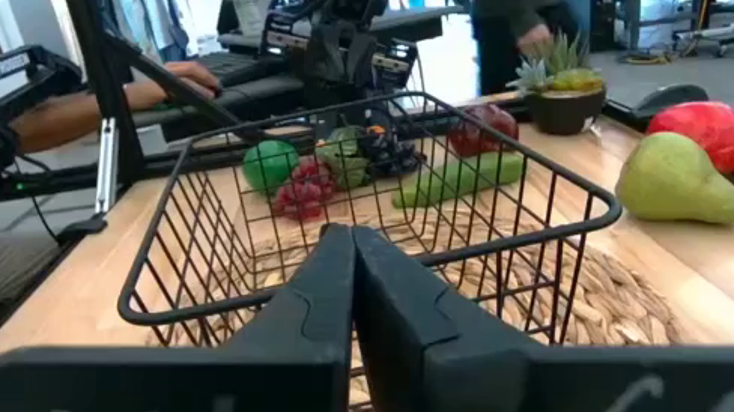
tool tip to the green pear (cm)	40.9
